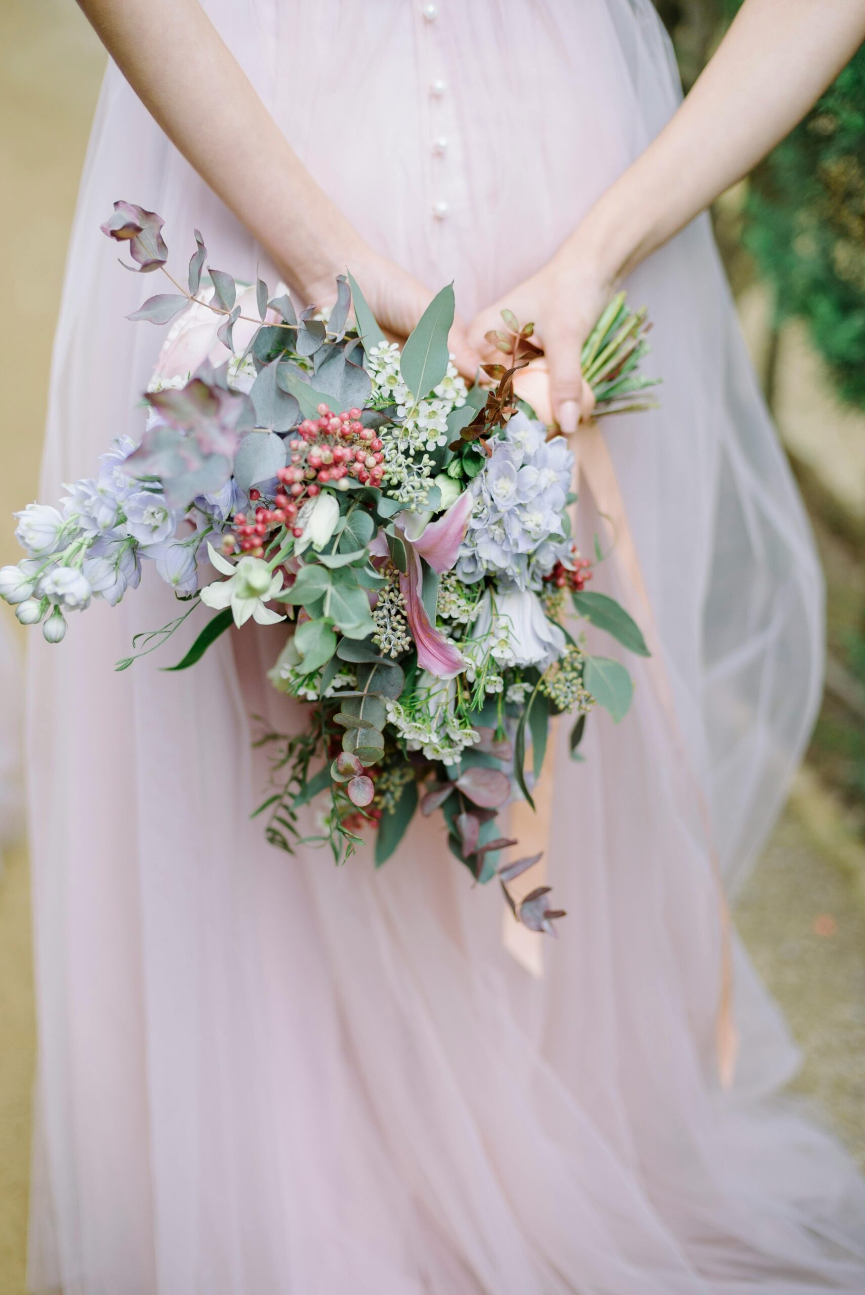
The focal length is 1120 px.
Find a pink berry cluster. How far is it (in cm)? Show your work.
Location: (310, 474)
Edge pixels: (225, 552), (363, 426)
Span in the image = √((363 - 225)² + (552 - 426)²) = 187 px
Actual span ≈ 14.0 cm
Distance from the camera = focal length · actual span / span in the image = 1120 · 14.0 / 187 = 83.9 cm
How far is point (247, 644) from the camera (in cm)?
120.4
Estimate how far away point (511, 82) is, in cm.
116.4
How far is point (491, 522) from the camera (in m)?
0.932
